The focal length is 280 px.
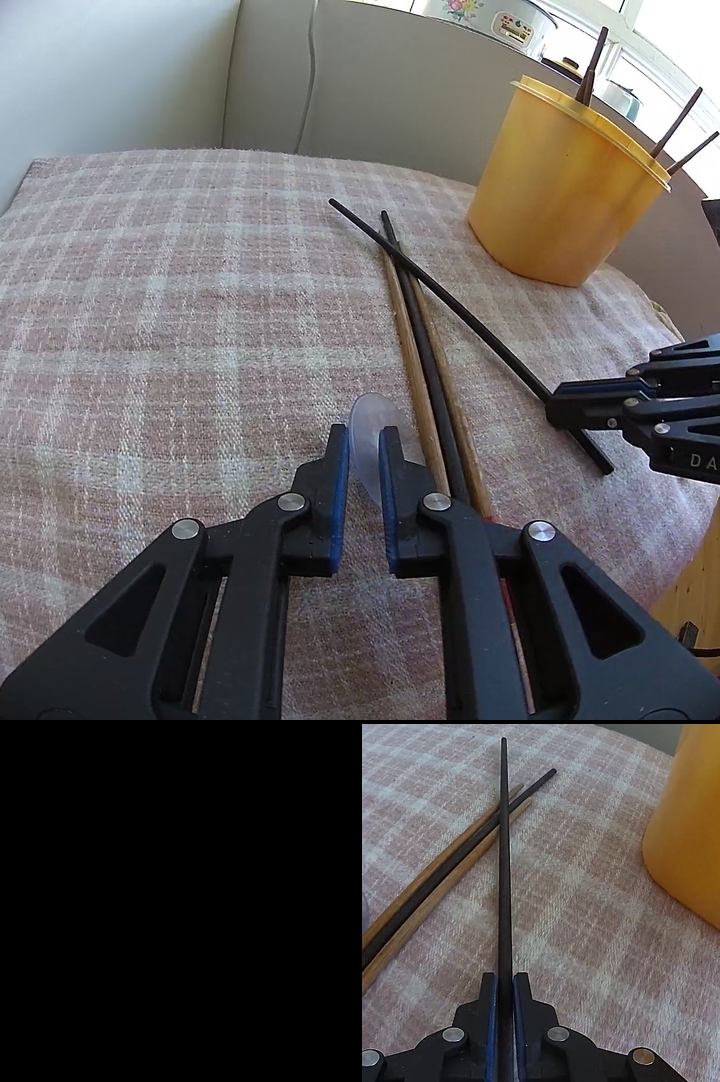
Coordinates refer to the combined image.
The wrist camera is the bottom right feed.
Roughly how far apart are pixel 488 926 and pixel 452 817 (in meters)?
0.081

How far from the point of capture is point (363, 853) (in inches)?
5.98

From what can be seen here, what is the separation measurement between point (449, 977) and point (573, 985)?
6.0cm

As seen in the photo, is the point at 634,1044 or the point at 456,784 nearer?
the point at 634,1044

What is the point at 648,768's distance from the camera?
20.7cm

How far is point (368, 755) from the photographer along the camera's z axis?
20.1cm

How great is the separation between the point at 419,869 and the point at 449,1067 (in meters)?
0.117

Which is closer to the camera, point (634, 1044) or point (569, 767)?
point (634, 1044)

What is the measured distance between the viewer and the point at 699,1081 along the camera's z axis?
10.4 centimetres

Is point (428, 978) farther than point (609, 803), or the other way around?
point (609, 803)

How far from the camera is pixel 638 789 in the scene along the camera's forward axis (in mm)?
193

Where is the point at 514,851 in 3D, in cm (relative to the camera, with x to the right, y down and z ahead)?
(-1.5, -3.0, 15.9)

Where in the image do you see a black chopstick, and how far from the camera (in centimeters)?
(504, 863), 14.8 centimeters

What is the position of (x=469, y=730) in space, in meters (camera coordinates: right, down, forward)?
(-0.062, -0.163, 0.217)

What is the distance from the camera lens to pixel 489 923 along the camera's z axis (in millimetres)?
138

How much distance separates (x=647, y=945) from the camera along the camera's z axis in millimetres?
139

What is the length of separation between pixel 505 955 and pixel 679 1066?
0.107 m

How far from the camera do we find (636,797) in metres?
0.188
